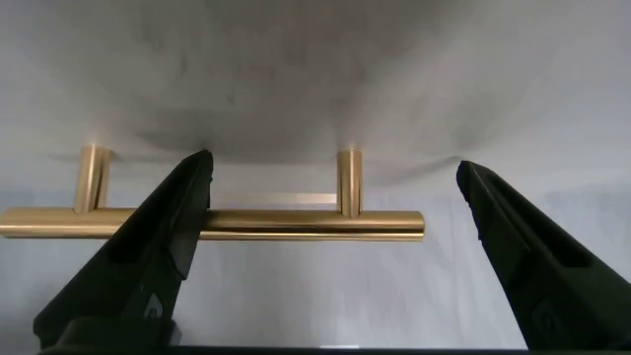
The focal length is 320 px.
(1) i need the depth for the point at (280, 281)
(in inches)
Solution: The depth is 19.6 in.
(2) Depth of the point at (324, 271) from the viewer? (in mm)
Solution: The camera is 503 mm from the point at (324, 271).
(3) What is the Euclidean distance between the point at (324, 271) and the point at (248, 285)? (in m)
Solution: About 0.118 m apart.
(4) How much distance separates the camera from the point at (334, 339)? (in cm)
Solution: It's 48.6 cm away.
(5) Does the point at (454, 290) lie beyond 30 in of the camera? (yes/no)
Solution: no
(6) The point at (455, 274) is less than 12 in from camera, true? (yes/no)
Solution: no
